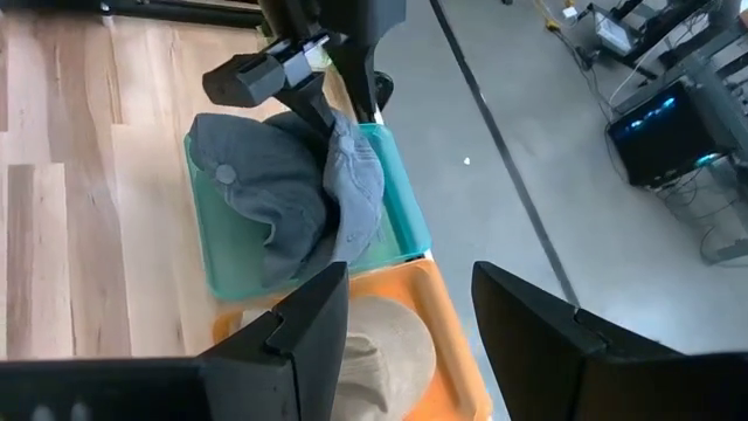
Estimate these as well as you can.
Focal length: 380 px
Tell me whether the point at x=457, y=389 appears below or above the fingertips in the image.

below

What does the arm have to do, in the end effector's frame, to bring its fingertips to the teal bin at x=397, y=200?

13 millimeters right / 111 millimeters down / 389 millimeters forward

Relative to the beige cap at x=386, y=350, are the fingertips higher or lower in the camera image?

higher

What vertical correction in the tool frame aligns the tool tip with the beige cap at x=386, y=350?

209 millimeters down

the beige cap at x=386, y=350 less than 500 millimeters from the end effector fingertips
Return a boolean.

true

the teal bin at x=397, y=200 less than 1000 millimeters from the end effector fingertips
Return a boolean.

true

